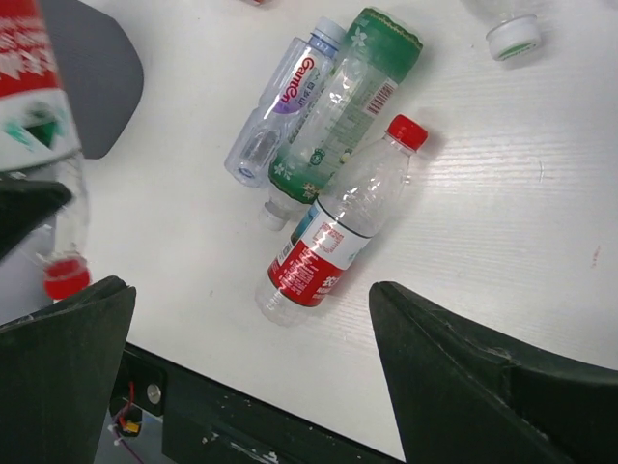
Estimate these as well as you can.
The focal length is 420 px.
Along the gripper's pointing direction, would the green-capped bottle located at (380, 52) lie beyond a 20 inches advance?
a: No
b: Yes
a: No
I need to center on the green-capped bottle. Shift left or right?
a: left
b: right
b: right
